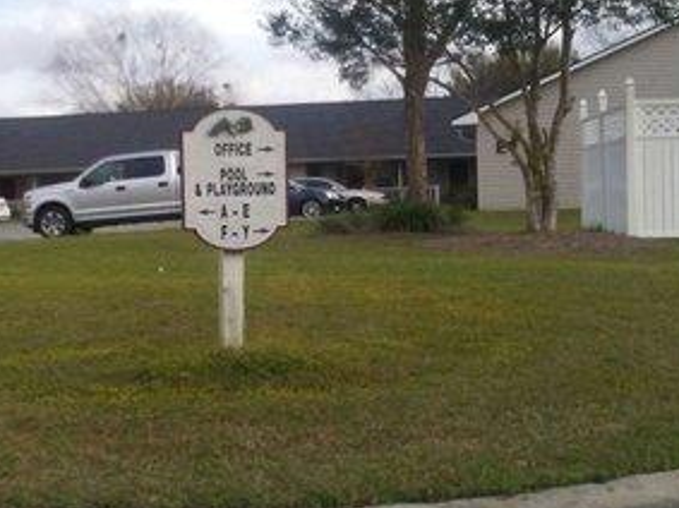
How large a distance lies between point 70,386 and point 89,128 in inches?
1980

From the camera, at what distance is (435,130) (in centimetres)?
5070

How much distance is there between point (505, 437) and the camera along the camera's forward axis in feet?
21.6

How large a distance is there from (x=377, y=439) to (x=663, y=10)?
14.0 meters

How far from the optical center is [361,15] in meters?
20.3

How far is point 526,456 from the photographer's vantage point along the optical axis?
6.28m

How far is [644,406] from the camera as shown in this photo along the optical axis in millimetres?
7242

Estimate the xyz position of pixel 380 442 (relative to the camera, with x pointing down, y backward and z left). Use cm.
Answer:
(94, -647, -20)

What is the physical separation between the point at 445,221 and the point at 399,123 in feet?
104

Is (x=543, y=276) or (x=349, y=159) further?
(x=349, y=159)

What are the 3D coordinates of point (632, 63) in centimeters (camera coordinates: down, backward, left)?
(-534, -3685, -817)

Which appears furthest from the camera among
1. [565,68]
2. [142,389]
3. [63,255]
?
[565,68]

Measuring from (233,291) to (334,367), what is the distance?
2.53 ft

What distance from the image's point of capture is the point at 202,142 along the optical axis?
7.56 m

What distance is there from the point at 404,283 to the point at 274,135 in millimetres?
4513

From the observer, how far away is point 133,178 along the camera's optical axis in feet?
85.0

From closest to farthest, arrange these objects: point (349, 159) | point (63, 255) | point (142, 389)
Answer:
point (142, 389) → point (63, 255) → point (349, 159)

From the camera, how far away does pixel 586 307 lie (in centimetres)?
1029

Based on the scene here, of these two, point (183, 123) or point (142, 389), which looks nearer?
point (142, 389)

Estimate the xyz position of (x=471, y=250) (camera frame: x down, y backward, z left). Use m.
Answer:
(-0.04, -16.75, -1.69)

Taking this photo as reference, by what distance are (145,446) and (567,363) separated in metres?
3.08

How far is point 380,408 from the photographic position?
7.05m
